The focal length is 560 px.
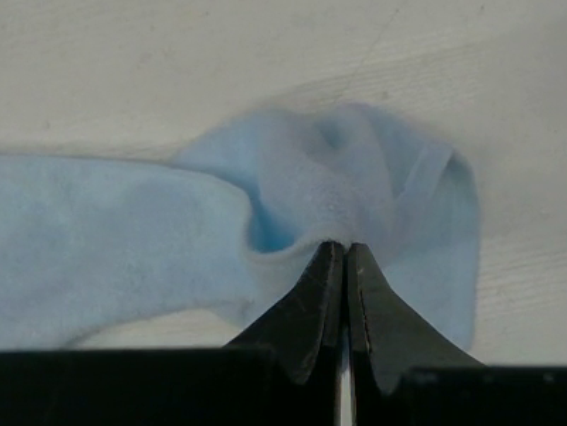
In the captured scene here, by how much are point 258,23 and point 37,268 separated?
7.94 inches

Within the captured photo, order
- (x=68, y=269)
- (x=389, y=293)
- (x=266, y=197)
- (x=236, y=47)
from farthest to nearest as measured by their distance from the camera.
1. (x=68, y=269)
2. (x=236, y=47)
3. (x=266, y=197)
4. (x=389, y=293)

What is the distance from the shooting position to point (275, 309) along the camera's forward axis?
0.099m

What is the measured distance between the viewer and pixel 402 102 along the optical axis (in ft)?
1.040

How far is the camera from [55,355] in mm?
36

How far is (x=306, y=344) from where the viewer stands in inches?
3.24

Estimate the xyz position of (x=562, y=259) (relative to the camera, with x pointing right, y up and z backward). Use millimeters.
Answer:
(162, -27, -308)

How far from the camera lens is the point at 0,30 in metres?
0.361

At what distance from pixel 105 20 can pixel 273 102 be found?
11.6 centimetres

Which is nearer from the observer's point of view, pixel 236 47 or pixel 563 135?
pixel 563 135

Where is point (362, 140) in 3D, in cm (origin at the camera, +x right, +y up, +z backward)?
(4.4, 4.0, -30.5)

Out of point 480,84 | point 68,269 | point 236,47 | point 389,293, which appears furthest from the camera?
point 68,269

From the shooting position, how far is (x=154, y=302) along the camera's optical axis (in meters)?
0.340

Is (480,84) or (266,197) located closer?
(266,197)

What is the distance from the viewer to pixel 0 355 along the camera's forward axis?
1.42 inches

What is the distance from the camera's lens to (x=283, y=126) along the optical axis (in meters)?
0.303

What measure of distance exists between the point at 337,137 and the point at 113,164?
0.139m

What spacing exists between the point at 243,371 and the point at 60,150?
1.165 ft

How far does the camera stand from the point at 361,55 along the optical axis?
12.57 inches

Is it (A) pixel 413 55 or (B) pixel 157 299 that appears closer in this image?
(A) pixel 413 55

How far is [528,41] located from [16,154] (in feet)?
1.045

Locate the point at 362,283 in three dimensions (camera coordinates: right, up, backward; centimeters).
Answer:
(1.6, -1.4, -11.1)

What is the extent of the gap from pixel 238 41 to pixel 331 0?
6.0 cm
